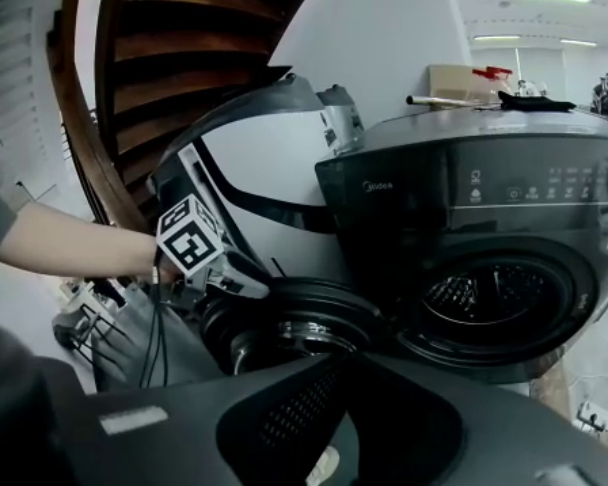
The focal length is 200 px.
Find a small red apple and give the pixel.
small red apple not visible
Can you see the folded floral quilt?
no
